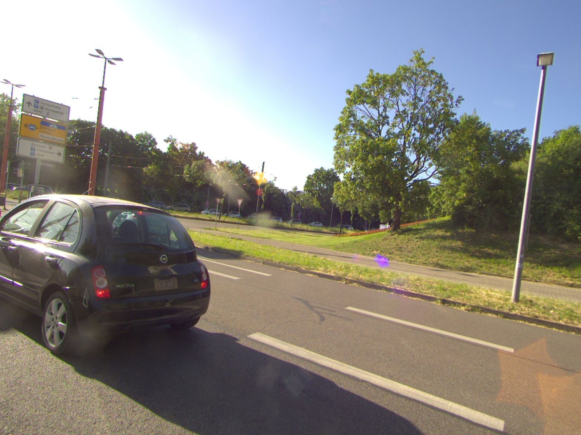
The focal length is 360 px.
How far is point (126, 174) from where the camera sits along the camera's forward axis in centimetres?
6517

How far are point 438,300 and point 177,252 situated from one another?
24.0 ft

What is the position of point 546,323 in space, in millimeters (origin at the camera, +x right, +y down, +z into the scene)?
(5737, 2283, 7724)

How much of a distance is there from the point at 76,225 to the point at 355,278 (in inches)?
314

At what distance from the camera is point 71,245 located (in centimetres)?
374

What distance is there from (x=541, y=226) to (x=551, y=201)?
1.36 meters

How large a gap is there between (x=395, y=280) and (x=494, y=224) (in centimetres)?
1238

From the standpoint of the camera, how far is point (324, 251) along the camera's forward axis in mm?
21000

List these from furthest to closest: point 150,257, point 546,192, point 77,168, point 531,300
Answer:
point 77,168, point 546,192, point 531,300, point 150,257

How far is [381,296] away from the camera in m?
9.10

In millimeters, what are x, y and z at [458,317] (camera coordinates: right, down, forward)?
(3712, 2120, 7695)

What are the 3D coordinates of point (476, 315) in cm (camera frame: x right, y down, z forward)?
(431, 219, 807)

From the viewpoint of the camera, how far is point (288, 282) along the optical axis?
952 cm

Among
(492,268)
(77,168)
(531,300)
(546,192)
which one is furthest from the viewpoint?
(77,168)

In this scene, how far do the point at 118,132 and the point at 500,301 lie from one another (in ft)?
238

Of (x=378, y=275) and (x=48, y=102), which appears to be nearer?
(x=378, y=275)

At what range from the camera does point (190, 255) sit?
170 inches

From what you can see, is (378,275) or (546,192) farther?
(546,192)

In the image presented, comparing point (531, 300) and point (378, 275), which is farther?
point (378, 275)

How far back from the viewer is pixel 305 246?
23351mm

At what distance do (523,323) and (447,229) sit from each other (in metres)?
14.6

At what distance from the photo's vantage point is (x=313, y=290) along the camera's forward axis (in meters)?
8.74

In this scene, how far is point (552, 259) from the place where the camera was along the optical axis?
1547 cm
